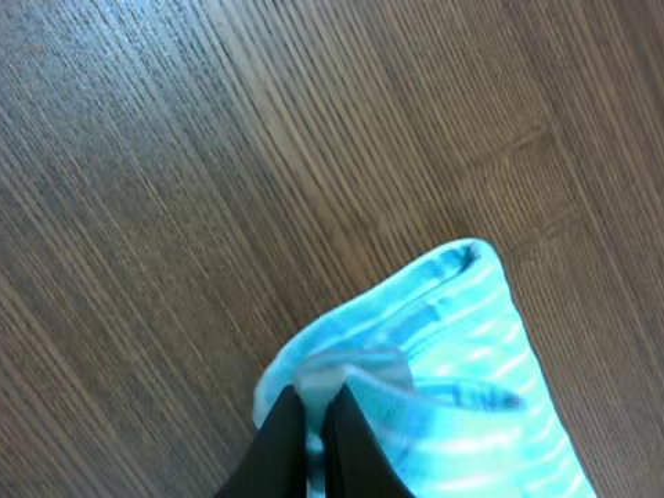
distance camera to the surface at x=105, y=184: 13 centimeters
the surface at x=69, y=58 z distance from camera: 13 centimeters
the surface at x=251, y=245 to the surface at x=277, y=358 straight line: 4 centimeters
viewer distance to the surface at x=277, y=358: 15 centimeters
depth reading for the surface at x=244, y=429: 15 centimeters
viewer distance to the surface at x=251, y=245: 14 centimeters
